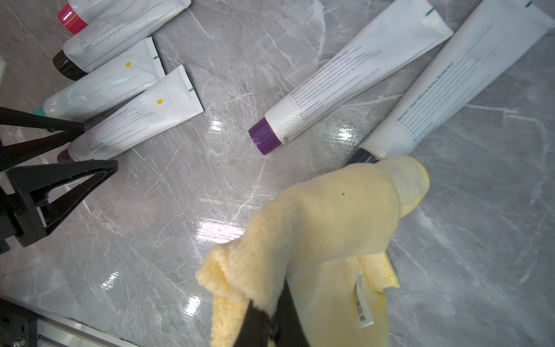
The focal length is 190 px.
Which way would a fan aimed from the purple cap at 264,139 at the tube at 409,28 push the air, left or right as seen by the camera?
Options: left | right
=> right
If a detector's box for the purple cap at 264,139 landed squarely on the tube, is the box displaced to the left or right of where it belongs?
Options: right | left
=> right
